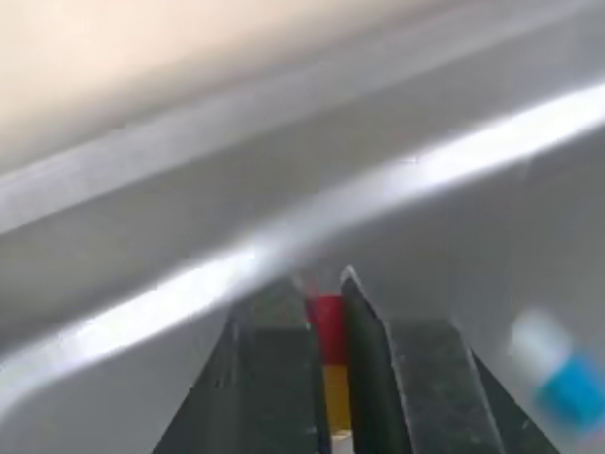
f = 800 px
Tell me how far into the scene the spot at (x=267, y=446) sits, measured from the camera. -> around 6.5 centimetres
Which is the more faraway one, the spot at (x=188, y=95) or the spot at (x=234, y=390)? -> the spot at (x=188, y=95)
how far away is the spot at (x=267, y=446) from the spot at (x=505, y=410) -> around 2.3 centimetres
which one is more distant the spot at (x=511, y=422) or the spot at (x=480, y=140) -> the spot at (x=480, y=140)
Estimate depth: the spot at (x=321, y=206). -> around 15.5 centimetres
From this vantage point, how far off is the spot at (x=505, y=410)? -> around 7.3 centimetres
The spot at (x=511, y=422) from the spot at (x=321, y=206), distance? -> around 8.8 centimetres
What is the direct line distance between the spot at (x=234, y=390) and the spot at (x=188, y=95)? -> around 8.7 centimetres
